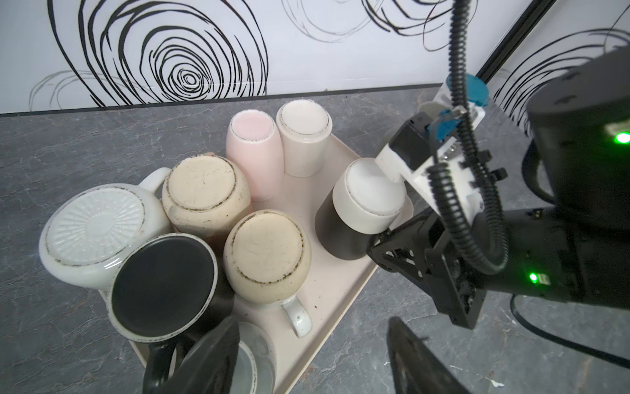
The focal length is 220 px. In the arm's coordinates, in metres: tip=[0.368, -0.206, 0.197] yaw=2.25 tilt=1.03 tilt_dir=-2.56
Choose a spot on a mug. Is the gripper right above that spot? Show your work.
Mug: pixel (112, 216)
Where the gripper would land: (283, 341)
Offset right in the image ≈ -0.168 m
Offset up in the image ≈ 0.091 m
Image right, in the arm's axes = (cos(yaw), sin(yaw)) = (cos(2.25), sin(2.25)) = (-0.628, 0.778)
Image up, in the arm's axes = (-sin(yaw), cos(yaw)) = (-0.778, -0.628)
Move = offset right × image right + offset up × image up = -0.168 × (-0.628, 0.778) + 0.091 × (-0.778, -0.628) = (0.035, -0.188) m
New position = tip + move = (0.368, -0.206) + (0.035, -0.188) = (0.403, -0.394) m
Distance to move = √(0.035² + (-0.188)²) = 0.191 m
Lined up (within 0.02 m)? 0.191 ≥ 0.02, so no
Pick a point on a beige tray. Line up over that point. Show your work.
Beige tray: pixel (338, 278)
Where the gripper would land: (283, 341)
Offset right in the image ≈ 0.068 m
Offset up in the image ≈ 0.068 m
Image right, in the arm's axes = (cos(yaw), sin(yaw)) = (cos(2.25), sin(2.25)) = (-0.628, 0.778)
Image up, in the arm's axes = (-sin(yaw), cos(yaw)) = (-0.778, -0.628)
Move = offset right × image right + offset up × image up = 0.068 × (-0.628, 0.778) + 0.068 × (-0.778, -0.628) = (-0.096, 0.010) m
New position = tip + move = (0.368, -0.206) + (-0.096, 0.010) = (0.272, -0.196) m
Distance to move = √((-0.096)² + 0.010²) = 0.097 m
Lined up already (within 0.02 m)? 0.097 ≥ 0.02, so no
